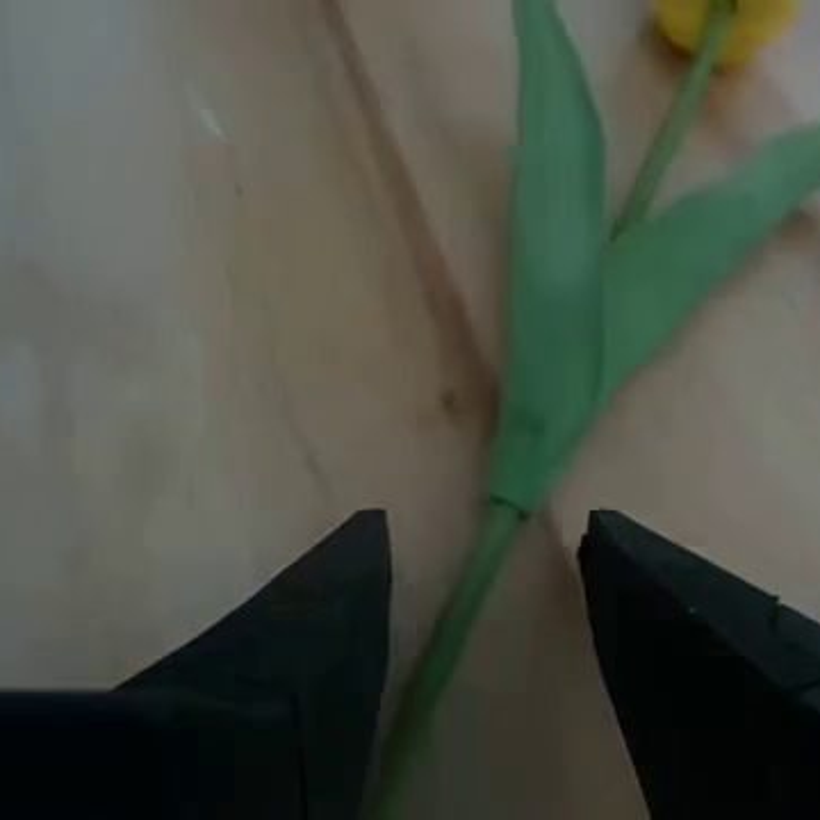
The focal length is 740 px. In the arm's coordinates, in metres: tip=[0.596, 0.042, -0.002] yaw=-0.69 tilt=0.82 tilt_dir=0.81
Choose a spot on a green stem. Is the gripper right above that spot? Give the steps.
Green stem: pixel (477, 570)
Spot straight below the gripper: (494, 541)
Error right in the picture ≈ -0.002 m
Error up in the picture ≈ -0.004 m
Picture right, in the arm's axes = (cos(yaw), sin(yaw)) = (cos(-0.69), sin(-0.69)) = (0.771, -0.637)
Picture up, in the arm's axes = (-sin(yaw), cos(yaw)) = (0.637, 0.771)
Move = error right × picture right + error up × picture up = -0.002 × (0.771, -0.637) + (-0.004) × (0.637, 0.771) = (-0.004, -0.002) m
New position = tip + move = (0.596, 0.042) + (-0.004, -0.002) = (0.592, 0.040) m
Distance to move = √((-0.004)² + (-0.002)²) = 0.004 m
Lined up (within 0.02 m)? 0.004 < 0.02, so yes
